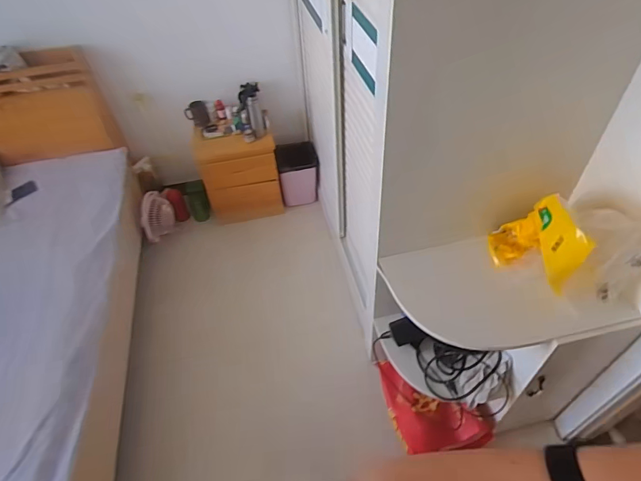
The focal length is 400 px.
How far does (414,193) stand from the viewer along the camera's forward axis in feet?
3.163

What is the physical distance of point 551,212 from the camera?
976 millimetres

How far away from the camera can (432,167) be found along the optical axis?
0.926m

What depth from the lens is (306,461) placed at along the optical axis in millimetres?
2042

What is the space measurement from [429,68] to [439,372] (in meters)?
0.897

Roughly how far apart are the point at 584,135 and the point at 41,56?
2.073 meters

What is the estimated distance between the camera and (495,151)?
0.929m

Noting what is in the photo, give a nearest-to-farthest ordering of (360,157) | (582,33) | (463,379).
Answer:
(582,33) → (463,379) → (360,157)

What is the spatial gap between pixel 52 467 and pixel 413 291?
1.076 meters

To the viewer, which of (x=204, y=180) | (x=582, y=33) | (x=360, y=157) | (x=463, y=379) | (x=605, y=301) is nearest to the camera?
(x=582, y=33)

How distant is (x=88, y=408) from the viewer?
1177 millimetres

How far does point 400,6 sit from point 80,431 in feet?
4.481

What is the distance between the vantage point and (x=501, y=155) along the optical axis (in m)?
0.931

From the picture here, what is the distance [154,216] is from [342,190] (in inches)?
37.44

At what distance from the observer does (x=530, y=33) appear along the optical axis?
859 mm

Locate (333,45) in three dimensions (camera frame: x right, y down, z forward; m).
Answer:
(0.045, -0.669, 1.387)

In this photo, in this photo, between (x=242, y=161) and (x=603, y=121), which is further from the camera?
(x=242, y=161)

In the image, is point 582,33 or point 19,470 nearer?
point 582,33

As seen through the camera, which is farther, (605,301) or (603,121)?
(605,301)

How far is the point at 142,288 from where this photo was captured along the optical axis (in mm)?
1889

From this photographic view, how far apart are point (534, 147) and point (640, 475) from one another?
0.799 meters

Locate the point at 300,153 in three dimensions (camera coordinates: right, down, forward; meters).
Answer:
(-0.109, -0.484, 2.249)

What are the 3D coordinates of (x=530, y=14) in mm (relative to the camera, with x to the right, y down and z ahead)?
(439, -472, 846)
